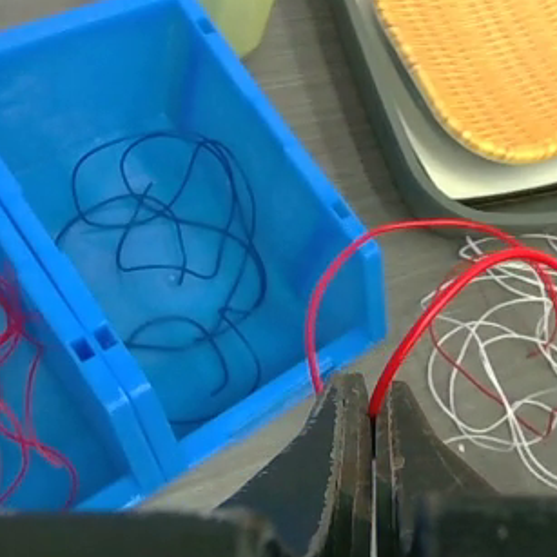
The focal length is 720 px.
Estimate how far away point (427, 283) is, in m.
0.520
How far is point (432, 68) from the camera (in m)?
0.505
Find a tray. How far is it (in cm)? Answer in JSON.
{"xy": [398, 126], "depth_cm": 48.3}
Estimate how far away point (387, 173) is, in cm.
54.3
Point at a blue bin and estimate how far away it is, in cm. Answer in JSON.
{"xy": [120, 97], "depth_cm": 44.6}
